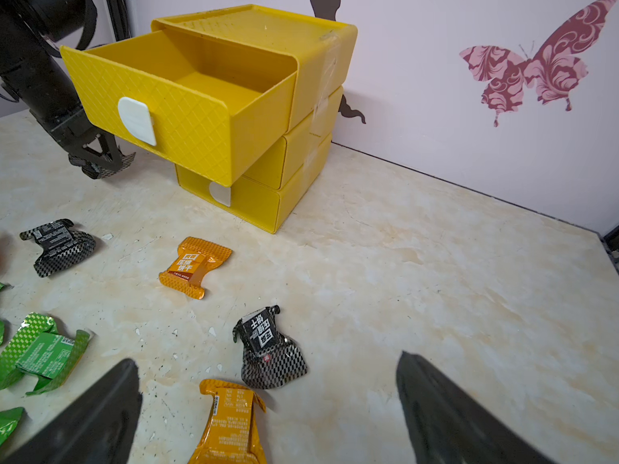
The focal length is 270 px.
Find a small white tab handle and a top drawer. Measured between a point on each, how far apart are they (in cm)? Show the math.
Small white tab handle: at (133, 110), depth ≈ 22.0 cm
Top drawer: at (246, 83), depth ≈ 36.0 cm
Offset across the image ≈ 11.6 cm
Depth offset = 36.0 − 22.0 = 14.0 cm
Distance = √(offset across the image² + depth offset²) = √(11.6² + 14.0²) = 18.2 cm
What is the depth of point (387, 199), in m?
0.49
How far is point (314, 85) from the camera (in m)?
0.30
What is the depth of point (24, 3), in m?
0.28
